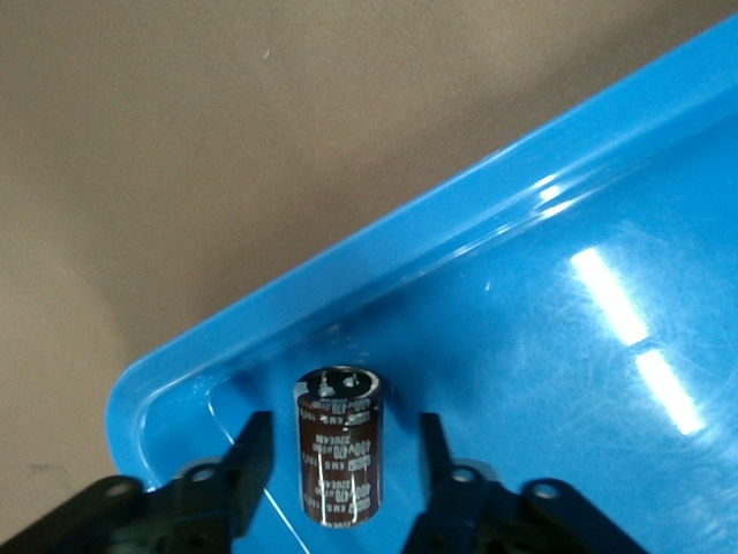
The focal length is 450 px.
Q: Is the distance from the camera to the electrolytic capacitor at pixel (338, 446) greater than the distance to the point at (160, 479)? Return a boolean.
A: false
Q: camera to the point at (684, 423) longer than camera to the point at (690, 74)? Return a boolean.
A: true
Q: which is deeper the point at (330, 45) or the point at (254, 519)
A: the point at (254, 519)
Q: Please compute the straight-line distance between the electrolytic capacitor at pixel (338, 446) and the point at (690, 74).
A: 0.130 metres
Q: Along the viewing direction, how far away is the point at (180, 372)?
A: 0.142 metres
Q: How far does the camera sit from the point at (170, 117)?
A: 0.153 metres
